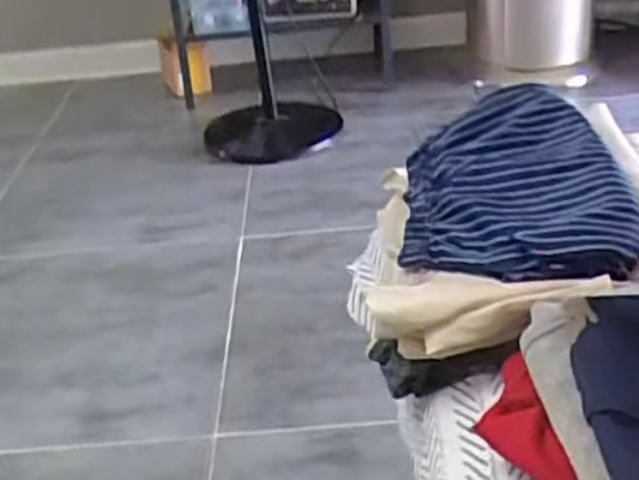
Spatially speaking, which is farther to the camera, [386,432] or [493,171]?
[386,432]

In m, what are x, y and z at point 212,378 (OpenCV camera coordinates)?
(-0.156, 0.202, 1.278)

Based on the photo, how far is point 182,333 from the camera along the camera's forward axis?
1352 millimetres

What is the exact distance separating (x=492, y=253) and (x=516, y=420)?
170 millimetres

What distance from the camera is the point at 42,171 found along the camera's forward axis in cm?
187.2

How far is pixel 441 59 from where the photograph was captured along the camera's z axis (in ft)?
7.902

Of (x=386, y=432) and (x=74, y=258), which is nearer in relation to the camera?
(x=386, y=432)

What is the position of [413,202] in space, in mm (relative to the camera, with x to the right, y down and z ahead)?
(88, -36, 827)

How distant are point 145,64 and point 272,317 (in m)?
1.157

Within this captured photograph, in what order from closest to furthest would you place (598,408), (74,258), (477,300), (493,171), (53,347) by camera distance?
(598,408) < (477,300) < (493,171) < (53,347) < (74,258)

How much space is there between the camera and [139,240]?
5.284ft

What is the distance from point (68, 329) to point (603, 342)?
3.387 feet

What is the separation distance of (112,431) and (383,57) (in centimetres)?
130.9

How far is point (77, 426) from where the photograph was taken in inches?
49.47

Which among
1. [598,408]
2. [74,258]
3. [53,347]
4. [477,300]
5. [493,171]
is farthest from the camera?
[74,258]

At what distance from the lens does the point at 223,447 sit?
1194mm

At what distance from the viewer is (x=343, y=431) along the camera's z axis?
1.215 metres

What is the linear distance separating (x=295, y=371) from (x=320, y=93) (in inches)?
37.26

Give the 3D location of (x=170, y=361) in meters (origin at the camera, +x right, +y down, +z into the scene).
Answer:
(-0.224, 0.183, 1.318)

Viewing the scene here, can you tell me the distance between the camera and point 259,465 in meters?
1.166

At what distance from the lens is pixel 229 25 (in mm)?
2106

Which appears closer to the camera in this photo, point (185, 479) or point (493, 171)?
point (493, 171)

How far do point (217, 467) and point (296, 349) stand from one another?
25.2 cm
